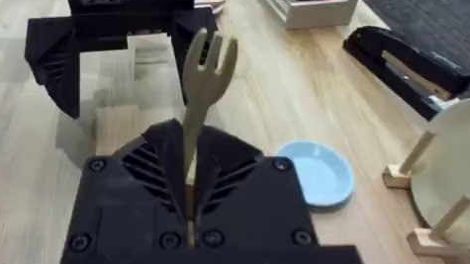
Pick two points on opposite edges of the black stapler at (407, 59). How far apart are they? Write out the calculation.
Real size: about 13.8 cm
Edge pixels: (369, 26), (452, 98)
Apparent size = sqrt((452 - 369)^2 + (98 - 26)^2) = 110 px
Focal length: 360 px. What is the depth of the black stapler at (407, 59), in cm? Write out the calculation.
Depth = focal length * real size / apparent size = 360 * 13.8 / 110 = 45.2 cm
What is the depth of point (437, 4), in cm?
229.7
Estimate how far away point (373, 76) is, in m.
0.494
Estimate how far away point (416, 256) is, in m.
0.295
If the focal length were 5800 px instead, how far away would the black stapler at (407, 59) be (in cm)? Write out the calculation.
Depth = focal length * real size / apparent size = 5800 * 13.8 / 110 = 727.6 cm
